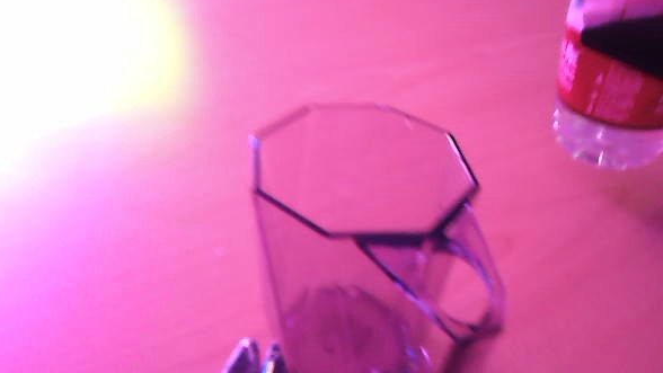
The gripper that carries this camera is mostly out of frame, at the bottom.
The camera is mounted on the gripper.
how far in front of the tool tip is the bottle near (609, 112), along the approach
Around 8.1 in to go.

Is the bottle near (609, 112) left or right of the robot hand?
Easy: right.

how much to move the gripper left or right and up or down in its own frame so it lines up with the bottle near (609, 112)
It's 7.0 in right and 1.6 in down.

